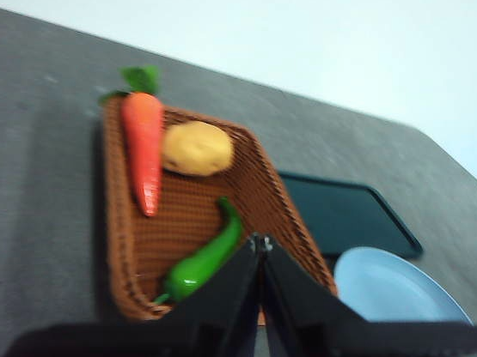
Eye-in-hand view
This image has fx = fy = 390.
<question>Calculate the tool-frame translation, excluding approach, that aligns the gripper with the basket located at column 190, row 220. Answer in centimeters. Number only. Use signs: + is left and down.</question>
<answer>(8, 13)</answer>
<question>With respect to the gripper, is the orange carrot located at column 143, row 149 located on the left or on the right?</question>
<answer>left</answer>
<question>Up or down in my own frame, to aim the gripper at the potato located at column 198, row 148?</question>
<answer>down</answer>
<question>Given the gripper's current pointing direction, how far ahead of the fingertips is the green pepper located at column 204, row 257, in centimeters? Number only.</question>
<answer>18</answer>
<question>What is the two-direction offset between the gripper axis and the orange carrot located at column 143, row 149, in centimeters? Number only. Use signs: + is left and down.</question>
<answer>(12, 5)</answer>
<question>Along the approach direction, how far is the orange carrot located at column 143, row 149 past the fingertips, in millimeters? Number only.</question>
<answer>268</answer>
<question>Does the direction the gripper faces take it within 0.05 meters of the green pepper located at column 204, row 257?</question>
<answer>no</answer>
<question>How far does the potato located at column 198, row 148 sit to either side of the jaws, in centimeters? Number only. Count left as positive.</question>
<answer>7</answer>
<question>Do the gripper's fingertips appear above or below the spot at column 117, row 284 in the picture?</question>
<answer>above</answer>
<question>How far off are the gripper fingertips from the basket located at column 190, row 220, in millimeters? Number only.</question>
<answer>294</answer>
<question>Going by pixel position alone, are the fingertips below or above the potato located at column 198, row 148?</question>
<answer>below</answer>
